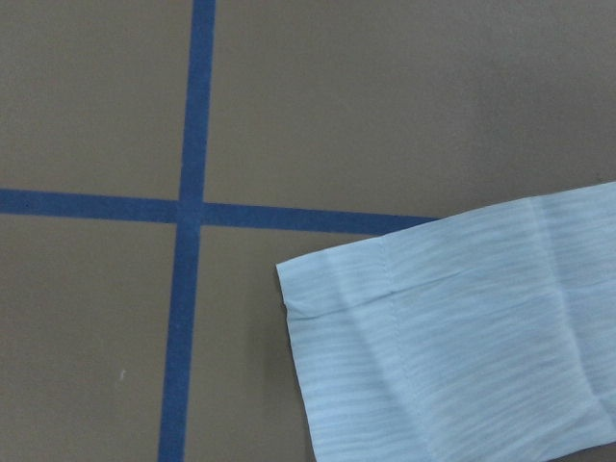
Input: i need the depth for the spot at pixel <124, 218>
In mm, please.
Output: 182 mm
Input: What depth does the camera see the spot at pixel <181, 221> at (mm)?
Output: 186 mm
Input: Please determine how far apart the spot at pixel <278, 345> and the spot at pixel <236, 99> are. In mm, please.
Output: 108 mm
Input: does the camera sit more than 500 mm from the spot at pixel <584, 179>
Output: No
Input: Camera-to-spot at pixel <285, 302> range (mm)?
Output: 191 mm
Input: how far away is the spot at pixel <236, 99> from the camera in this shot
In mm, please.
Output: 197 mm
Input: Is the distance from the camera to the spot at pixel <278, 345> smaller than the distance from the camera to the spot at pixel <551, 233>?
Output: Yes
